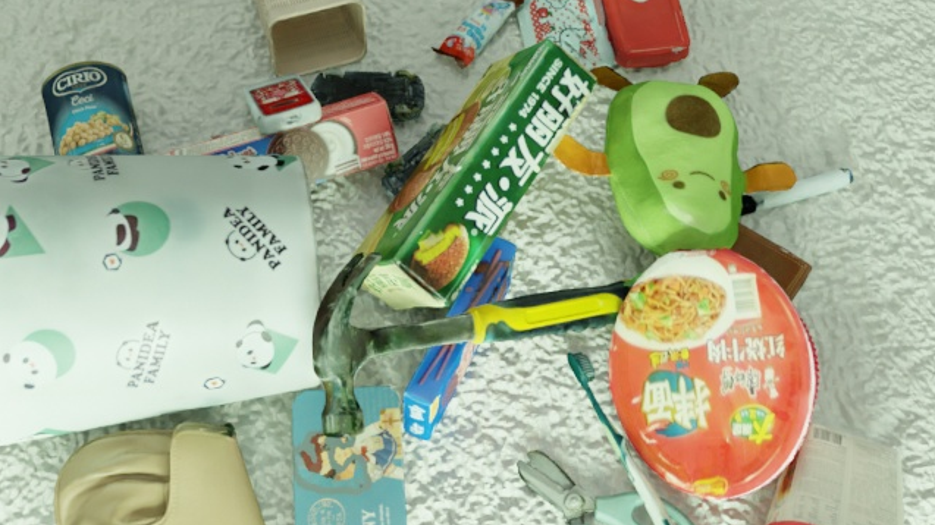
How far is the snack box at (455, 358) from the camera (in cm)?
108.9
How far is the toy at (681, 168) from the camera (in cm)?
116.7
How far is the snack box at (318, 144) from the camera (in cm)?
116.7
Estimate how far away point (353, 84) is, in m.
1.22
